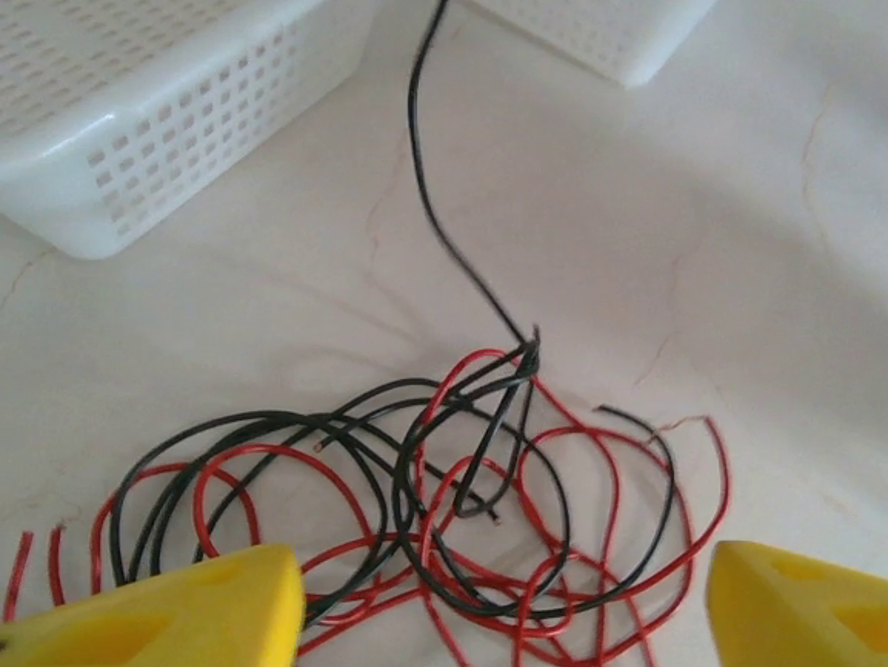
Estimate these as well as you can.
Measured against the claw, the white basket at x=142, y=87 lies left.
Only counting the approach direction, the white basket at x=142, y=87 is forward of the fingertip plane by 146 mm.
